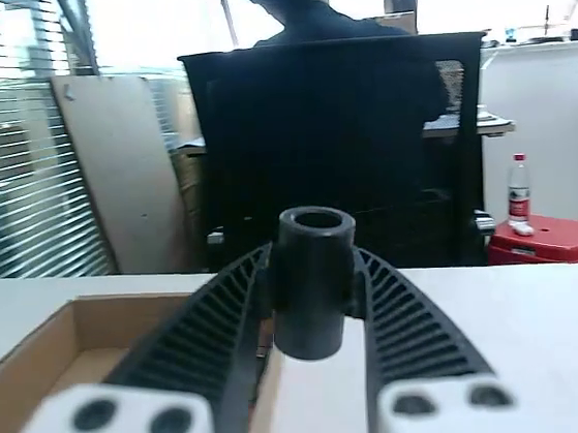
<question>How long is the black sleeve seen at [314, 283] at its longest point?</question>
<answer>roughly 4.1 cm</answer>
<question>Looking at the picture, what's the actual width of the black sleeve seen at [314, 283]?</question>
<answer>roughly 2.2 cm</answer>
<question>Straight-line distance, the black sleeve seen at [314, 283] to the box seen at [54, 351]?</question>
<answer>roughly 25.9 cm</answer>
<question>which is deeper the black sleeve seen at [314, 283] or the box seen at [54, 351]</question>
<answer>the box</answer>
